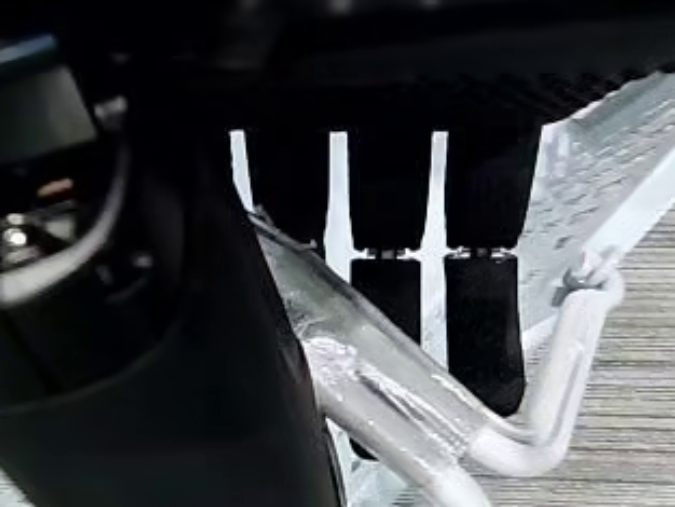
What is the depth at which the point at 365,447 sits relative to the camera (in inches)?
4.24

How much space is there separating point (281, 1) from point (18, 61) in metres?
0.02

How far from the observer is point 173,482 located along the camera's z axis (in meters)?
0.07

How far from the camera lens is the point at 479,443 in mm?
114

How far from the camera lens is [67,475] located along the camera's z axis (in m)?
0.06

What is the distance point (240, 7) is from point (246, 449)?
0.04 meters

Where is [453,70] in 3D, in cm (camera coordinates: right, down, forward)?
(1.1, -1.8, 6.6)

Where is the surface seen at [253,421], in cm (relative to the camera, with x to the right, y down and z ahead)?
(-0.9, 1.8, 6.9)

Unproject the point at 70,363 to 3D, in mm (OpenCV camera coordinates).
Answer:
(-23, 10, 56)

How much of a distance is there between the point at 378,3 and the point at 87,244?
3.2cm

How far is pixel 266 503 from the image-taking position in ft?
0.25

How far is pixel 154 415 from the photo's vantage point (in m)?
0.06

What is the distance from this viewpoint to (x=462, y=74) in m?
0.07

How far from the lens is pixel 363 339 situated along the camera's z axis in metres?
0.11

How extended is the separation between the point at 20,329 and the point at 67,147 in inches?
0.62

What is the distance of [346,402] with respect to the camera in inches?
4.03

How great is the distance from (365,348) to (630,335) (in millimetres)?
580
